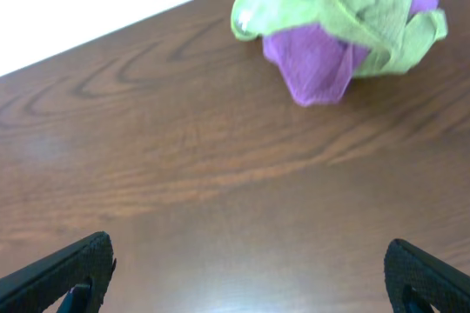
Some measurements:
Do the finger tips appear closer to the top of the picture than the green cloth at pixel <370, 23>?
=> no
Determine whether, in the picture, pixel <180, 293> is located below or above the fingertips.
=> below
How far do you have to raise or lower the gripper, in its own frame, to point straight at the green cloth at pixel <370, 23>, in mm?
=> up: 76
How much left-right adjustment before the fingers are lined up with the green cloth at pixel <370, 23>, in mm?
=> right: 130
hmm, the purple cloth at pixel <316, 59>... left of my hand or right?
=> right
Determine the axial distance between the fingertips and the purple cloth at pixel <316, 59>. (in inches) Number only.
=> 11.6
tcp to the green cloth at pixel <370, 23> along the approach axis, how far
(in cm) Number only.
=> 26.2
